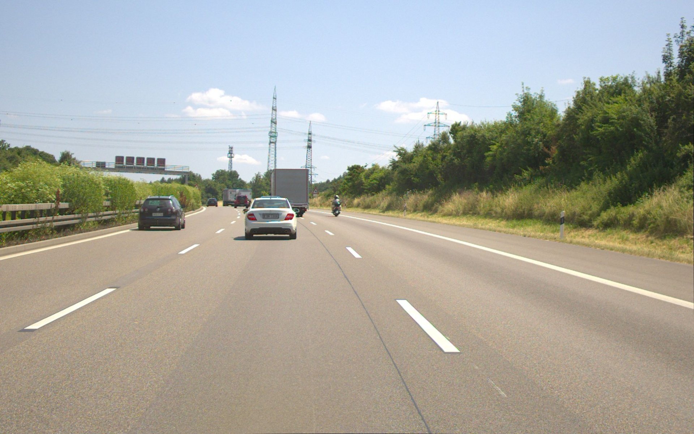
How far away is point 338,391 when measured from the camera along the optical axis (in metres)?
9.65

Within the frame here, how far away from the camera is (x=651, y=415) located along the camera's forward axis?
8.68 meters

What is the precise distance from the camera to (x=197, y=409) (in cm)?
873

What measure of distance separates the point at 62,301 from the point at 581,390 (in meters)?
9.67

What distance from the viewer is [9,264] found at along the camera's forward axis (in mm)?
25916

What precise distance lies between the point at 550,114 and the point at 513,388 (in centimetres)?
7153

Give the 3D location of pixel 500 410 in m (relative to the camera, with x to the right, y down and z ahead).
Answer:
(1.10, 1.39, 8.75)

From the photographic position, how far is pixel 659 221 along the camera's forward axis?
4373 cm

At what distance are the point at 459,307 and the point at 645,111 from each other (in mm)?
40188

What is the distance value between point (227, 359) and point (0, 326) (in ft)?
13.3

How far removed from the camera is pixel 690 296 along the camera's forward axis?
62.2ft

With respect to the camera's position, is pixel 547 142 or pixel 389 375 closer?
pixel 389 375

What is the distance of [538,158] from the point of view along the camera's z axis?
79407mm

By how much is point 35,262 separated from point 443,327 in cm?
1497

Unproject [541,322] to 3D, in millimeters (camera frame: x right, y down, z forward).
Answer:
(2363, 1316, 14896)

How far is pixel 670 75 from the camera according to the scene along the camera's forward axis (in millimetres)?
57701

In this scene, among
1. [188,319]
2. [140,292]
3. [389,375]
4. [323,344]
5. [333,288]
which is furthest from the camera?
[333,288]

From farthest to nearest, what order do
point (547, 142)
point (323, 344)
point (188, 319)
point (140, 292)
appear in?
point (547, 142) → point (140, 292) → point (188, 319) → point (323, 344)

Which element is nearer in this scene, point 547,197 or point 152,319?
point 152,319

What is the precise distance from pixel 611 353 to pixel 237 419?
4.89 m

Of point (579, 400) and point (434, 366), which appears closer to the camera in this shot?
point (579, 400)

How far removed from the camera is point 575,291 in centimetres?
2006

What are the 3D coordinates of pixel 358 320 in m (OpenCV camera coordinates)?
(0.17, 1.30, 15.09)
